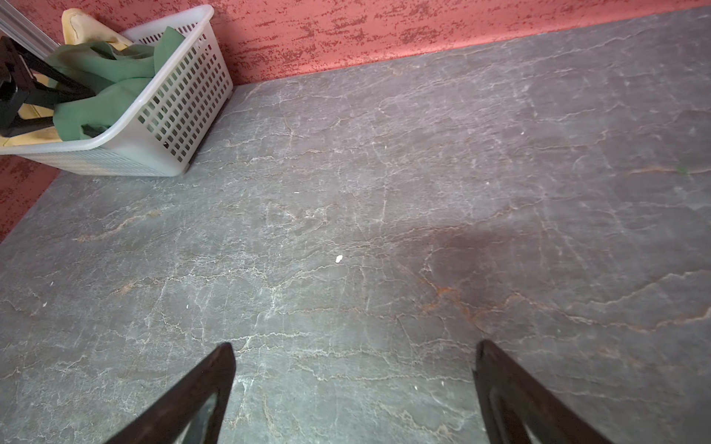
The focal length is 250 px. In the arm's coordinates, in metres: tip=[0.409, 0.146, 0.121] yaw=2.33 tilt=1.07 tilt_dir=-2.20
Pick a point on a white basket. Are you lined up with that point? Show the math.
White basket: at (149, 144)
Where the gripper would land, going straight down: (398, 374)
Gap right in the picture ~ -0.266 m
Gap up in the picture ~ 0.221 m
Picture right, in the arm's axes = (cos(yaw), sin(yaw)) = (cos(2.33), sin(2.33)) = (-0.688, 0.725)
Picture up, in the arm's axes = (-sin(yaw), cos(yaw)) = (-0.725, -0.688)
Move = gap right * picture right + gap up * picture up = -0.266 * (-0.688, 0.725) + 0.221 * (-0.725, -0.688) = (0.023, -0.345) m
Target = tip + move = (0.409, 0.146) + (0.023, -0.345) = (0.432, -0.199) m
Length of the move = sqrt(0.023**2 + (-0.345)**2) = 0.346 m
Lined up (within 0.02 m)? 0.346 >= 0.02, so no
